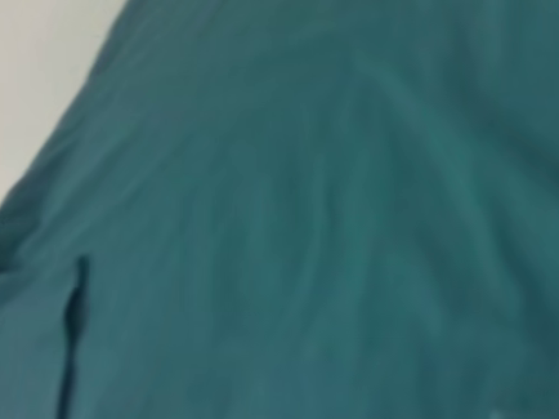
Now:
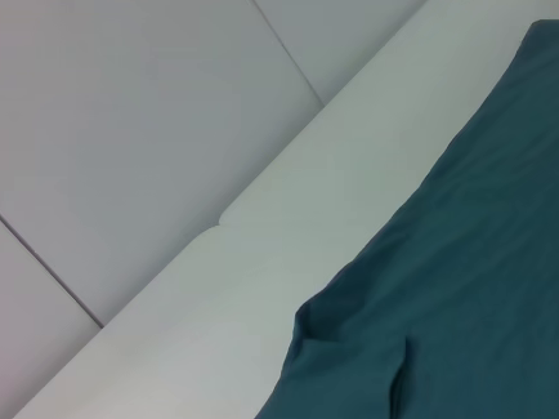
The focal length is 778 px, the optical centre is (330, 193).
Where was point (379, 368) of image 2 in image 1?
[54, 292]
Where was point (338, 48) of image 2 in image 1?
out of view
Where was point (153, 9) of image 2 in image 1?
out of view
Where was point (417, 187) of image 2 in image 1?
[82, 83]
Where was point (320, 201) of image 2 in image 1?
out of view
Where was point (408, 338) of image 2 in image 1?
[82, 256]
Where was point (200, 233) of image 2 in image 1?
out of view
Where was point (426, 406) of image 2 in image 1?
[101, 324]
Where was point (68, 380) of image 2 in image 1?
out of view
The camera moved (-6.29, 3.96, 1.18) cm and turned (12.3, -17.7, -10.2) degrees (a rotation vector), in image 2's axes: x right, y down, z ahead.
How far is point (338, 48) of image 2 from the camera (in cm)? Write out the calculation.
Match in image 1: out of view, so can't triangulate
Depth by eye ≈ 99.9 cm
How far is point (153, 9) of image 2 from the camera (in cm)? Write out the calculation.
Match in image 1: out of view, so can't triangulate
Depth by eye ≈ 84.4 cm
